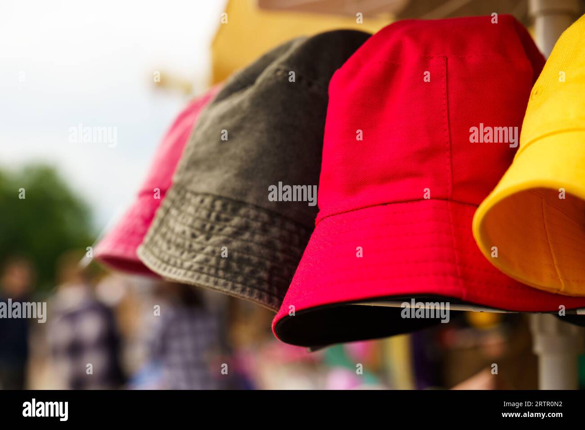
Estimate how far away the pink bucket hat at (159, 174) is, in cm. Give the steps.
Edge pixels: (210, 89), (147, 275)
True span ≈ 34.8 cm
Apparent span = √((210 - 147)² + (275 - 89)²) = 196 px
Focal length ≈ 520 px
Depth = focal length · true span / apparent span = 520 · 34.8 / 196 = 92.3 cm
